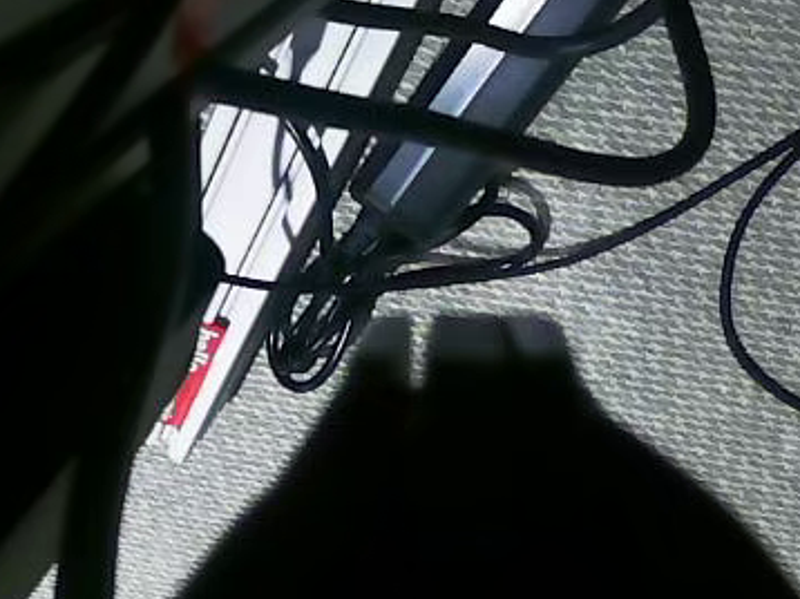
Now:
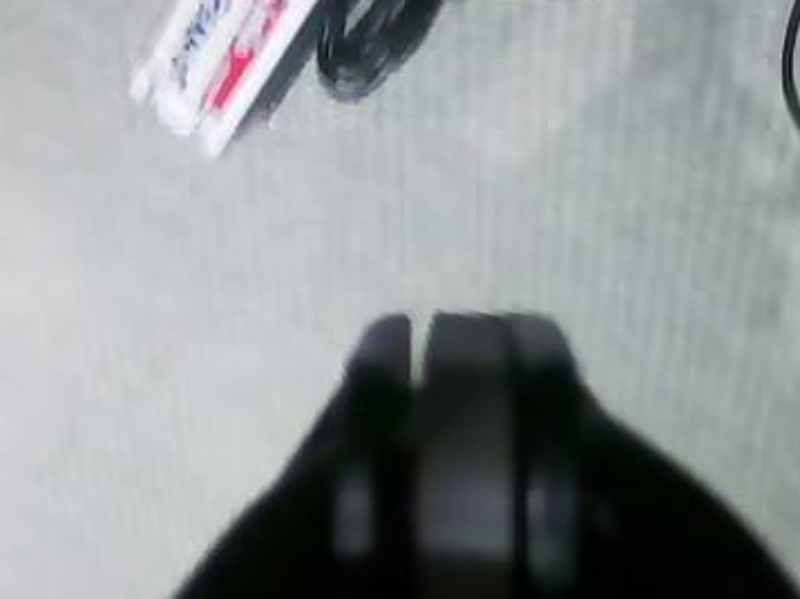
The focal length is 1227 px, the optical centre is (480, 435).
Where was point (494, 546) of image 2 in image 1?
moved
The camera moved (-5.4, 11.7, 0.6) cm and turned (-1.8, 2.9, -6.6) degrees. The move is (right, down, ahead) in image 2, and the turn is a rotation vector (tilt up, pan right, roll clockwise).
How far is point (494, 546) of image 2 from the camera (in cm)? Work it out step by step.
In image 1: it moved, so can't triangulate
Estimated depth ≈ 9.4 cm
